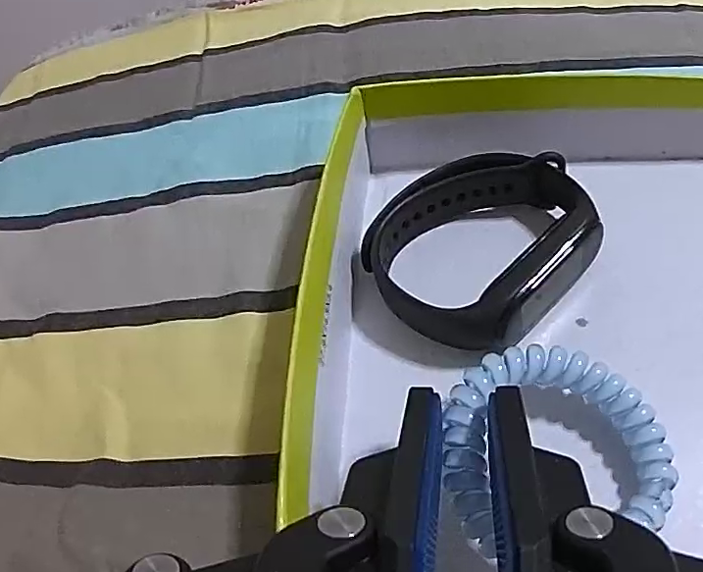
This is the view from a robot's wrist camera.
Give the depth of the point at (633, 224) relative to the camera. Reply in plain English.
The camera sees the point at (633, 224) at a depth of 17.1 cm.
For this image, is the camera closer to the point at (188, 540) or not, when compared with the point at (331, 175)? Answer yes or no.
Yes.
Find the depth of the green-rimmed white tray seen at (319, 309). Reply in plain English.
In this image, the depth of the green-rimmed white tray seen at (319, 309) is roughly 14.1 cm.
